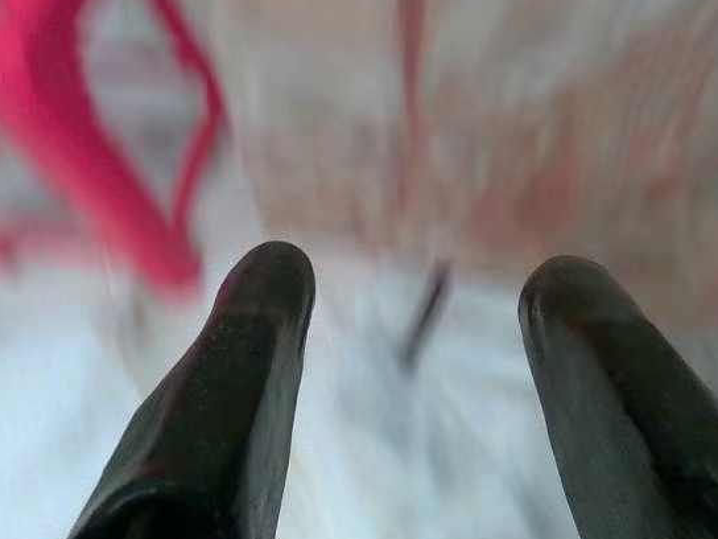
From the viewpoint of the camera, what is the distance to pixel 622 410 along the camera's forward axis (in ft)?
0.210

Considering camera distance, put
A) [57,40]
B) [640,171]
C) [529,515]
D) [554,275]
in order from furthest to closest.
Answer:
1. [529,515]
2. [57,40]
3. [640,171]
4. [554,275]

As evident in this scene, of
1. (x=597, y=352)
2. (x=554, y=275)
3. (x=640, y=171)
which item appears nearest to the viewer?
(x=597, y=352)

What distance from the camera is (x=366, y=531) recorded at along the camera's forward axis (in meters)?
0.710

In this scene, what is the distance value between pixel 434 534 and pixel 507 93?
592 mm

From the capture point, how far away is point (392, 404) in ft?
2.505

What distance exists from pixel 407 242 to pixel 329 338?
28.2 centimetres

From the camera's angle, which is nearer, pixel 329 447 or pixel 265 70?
pixel 265 70

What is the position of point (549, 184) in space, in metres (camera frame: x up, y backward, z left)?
(0.067, -0.410, -0.148)

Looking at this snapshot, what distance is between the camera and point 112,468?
64 mm

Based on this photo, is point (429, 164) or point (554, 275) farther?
point (429, 164)

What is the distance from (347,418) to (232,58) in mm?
529

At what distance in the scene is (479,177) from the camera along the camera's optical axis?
1.406 feet

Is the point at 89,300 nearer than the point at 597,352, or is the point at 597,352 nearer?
the point at 597,352

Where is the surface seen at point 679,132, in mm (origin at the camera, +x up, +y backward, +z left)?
(85, -323, -200)

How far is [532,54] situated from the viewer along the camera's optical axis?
304mm

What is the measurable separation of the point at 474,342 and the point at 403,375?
118 mm

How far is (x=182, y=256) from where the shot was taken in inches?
31.59

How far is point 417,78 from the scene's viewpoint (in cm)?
34.8

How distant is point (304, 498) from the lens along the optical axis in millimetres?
725

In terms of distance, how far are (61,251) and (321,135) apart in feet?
2.069

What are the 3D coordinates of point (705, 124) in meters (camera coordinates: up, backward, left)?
(0.087, -0.311, -0.209)

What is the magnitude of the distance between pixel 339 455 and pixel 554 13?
0.622 metres
